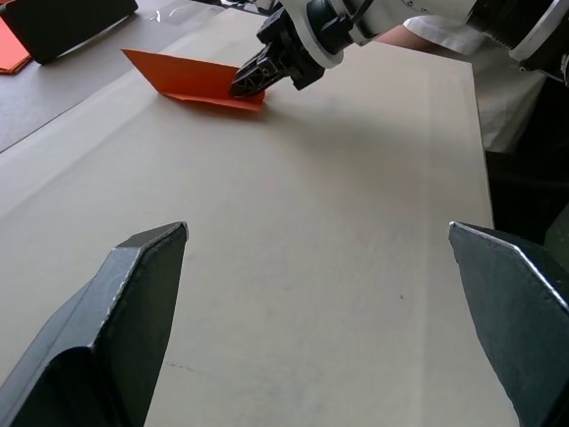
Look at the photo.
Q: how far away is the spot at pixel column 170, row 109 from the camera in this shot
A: Approximately 37.5 cm.
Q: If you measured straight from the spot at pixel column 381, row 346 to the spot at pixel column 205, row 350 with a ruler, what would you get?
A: Approximately 9.6 cm.
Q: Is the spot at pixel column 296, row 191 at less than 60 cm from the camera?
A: Yes.
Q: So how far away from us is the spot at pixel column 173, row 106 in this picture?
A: Approximately 37.8 cm.
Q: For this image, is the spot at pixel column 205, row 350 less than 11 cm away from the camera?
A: No.
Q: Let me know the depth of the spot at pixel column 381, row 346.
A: Approximately 21.4 cm.
